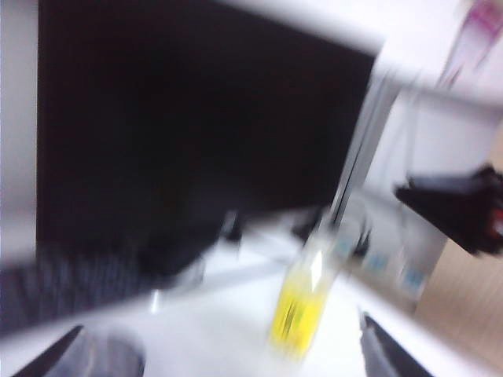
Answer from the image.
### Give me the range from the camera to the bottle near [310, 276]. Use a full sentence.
The camera is separated from the bottle near [310, 276] by 42.5cm.

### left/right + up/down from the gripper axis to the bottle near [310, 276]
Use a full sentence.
In the end effector's frame, pointing the fingers straight at the bottle near [310, 276] calls for a shift of 6.9cm to the right and 21.8cm down.

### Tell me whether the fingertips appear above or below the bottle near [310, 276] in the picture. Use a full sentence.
In the picture, the fingertips are below the bottle near [310, 276].

